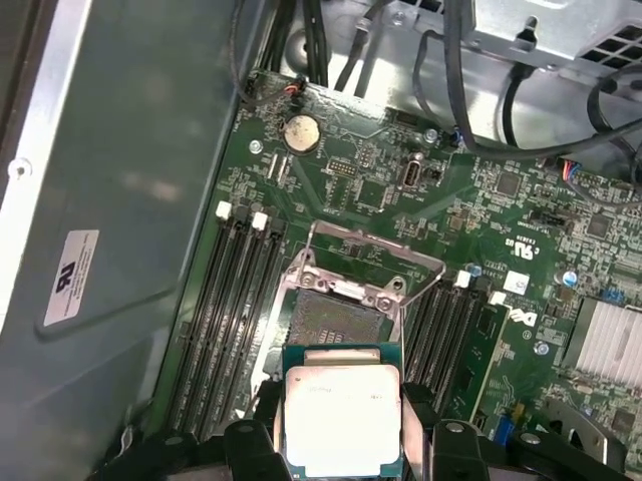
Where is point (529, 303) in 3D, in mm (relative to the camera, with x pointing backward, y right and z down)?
(-236, 125, 35)

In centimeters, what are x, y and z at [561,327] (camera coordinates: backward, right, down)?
(-23.6, 14.4, 4.9)

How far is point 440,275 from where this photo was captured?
0.767 ft

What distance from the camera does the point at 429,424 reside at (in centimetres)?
11.0

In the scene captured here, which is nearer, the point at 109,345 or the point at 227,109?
the point at 109,345

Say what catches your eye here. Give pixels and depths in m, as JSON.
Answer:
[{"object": "open motherboard socket", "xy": [336, 321], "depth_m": 0.234}]

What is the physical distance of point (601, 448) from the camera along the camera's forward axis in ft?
0.56

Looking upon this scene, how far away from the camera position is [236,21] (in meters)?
0.19

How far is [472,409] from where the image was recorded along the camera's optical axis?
0.673 feet

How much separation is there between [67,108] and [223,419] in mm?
204

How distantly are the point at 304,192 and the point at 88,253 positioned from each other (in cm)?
12.8

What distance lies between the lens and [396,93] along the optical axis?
245 mm

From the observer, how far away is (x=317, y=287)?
0.23 meters

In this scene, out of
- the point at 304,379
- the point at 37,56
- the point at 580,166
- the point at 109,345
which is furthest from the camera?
the point at 580,166

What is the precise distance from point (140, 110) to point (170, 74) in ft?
0.07

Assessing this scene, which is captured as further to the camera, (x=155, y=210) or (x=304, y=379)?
(x=155, y=210)

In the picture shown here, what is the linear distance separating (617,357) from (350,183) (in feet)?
0.60

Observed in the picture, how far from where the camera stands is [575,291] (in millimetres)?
235
